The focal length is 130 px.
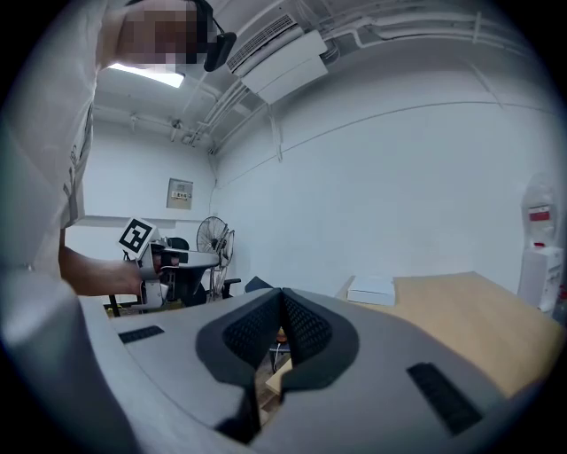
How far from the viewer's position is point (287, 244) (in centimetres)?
142.4

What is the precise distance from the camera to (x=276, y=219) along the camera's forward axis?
60.15 inches

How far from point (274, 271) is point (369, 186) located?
131.6cm

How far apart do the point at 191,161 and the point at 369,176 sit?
2.996 m

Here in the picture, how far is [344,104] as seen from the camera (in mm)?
1030

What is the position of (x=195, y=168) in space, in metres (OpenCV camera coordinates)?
(-1.800, -1.109, 2.304)

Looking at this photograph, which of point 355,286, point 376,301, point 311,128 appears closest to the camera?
point 376,301

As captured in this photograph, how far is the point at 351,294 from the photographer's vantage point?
60.1 cm

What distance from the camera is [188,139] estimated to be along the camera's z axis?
6.654ft

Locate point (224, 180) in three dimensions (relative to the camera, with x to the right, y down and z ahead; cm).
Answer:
(-113.5, -82.2, 235.1)

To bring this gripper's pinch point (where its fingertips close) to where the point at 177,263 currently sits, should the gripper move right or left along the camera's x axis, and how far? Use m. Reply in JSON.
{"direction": "left", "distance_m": 0.180}

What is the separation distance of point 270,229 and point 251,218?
40.0 centimetres

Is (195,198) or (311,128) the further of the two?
(195,198)

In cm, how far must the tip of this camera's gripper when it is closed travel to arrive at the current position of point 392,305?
71.2

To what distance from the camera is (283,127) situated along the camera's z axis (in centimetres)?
151.9

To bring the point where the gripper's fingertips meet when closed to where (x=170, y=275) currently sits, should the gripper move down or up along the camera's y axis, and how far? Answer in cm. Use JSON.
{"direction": "down", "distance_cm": 4.5}

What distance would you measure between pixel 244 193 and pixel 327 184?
1.242m

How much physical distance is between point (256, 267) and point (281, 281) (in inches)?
17.23

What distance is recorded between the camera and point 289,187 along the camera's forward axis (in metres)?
1.433

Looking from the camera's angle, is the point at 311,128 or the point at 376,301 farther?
the point at 311,128

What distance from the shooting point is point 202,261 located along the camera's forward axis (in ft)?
0.722

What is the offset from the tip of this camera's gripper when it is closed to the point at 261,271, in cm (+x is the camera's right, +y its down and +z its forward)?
(-28.6, 56.7, 155.3)

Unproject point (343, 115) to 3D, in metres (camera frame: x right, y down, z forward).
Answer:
(0.580, -1.067, 1.046)

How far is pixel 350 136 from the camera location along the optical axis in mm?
1020

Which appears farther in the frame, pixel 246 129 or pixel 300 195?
pixel 246 129

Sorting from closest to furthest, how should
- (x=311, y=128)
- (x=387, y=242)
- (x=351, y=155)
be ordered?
1. (x=387, y=242)
2. (x=351, y=155)
3. (x=311, y=128)

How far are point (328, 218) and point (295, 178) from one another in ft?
1.849
